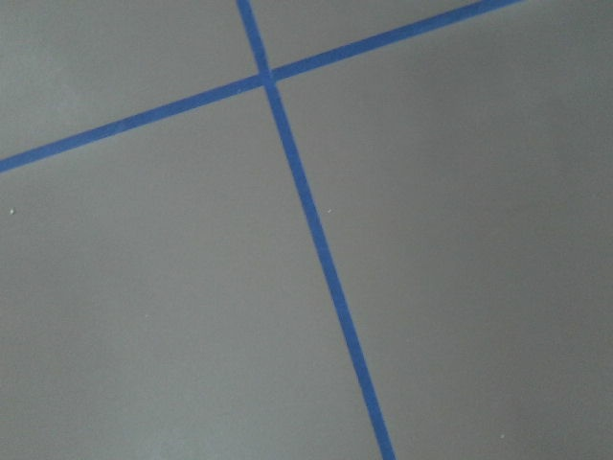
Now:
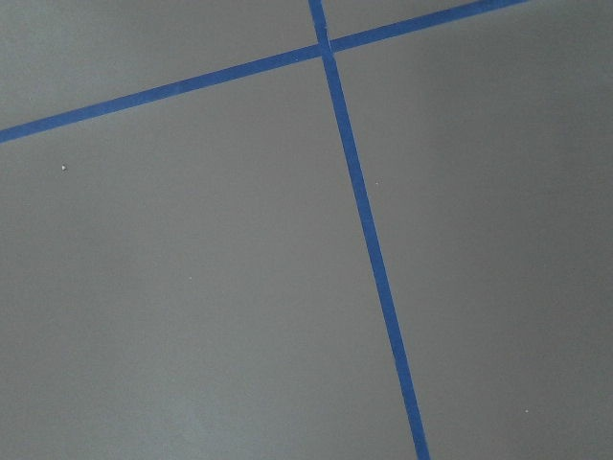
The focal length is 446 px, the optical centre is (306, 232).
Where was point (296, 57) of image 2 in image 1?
[238, 88]
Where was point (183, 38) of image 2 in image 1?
[124, 76]
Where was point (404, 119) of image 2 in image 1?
[351, 144]
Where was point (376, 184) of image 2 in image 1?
[328, 212]
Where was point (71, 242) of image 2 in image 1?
[23, 288]
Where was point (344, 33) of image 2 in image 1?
[285, 61]
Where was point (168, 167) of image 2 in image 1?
[116, 206]
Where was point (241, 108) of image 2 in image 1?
[186, 143]
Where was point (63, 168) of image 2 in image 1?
[12, 212]
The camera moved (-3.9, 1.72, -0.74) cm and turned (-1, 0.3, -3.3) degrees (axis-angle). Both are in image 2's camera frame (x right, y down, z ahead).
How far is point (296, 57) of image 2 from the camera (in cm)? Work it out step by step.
Match in image 1: (238, 88)
Lens distortion: small
Corrected for the turn = (238, 88) rotated by (1, -0.3, 3.3) degrees = (244, 75)
Parallax in x = 244 - 296 = -52 px
Pixels from centre = 244 - 306 = -62 px
Depth = (focal length × move right - pixels from centre × move ahead) / parallax = (446 × (-3.9) - (-62) × (-0.74)) / (-52) = (-1739.4 - 45.88) / (-52) = -1785.28 / (-52) = 34.3 cm
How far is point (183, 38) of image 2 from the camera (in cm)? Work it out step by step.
Match in image 1: (124, 76)
Lens distortion: small
Corrected for the turn = (124, 76) rotated by (1, -0.3, 3.3) degrees = (130, 56)
Parallax in x = 130 - 183 = -53 px
Pixels from centre = 130 - 306 = -176 px
Depth = (focal length × move right - pixels from centre × move ahead) / parallax = (446 × (-3.9) - (-176) × (-0.74)) / (-53) = (-1739.4 - 130.24) / (-53) = -1869.64 / (-53) = 35.3 cm
